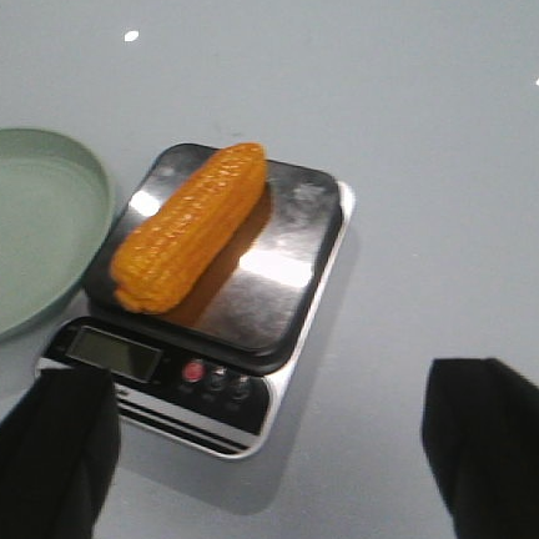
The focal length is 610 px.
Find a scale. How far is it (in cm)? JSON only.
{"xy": [203, 368], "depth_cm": 34.8}
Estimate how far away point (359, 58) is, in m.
0.536
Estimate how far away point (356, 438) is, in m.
0.338
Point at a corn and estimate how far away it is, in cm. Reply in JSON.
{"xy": [162, 258], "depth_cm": 33.3}
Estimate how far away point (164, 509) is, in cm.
32.9
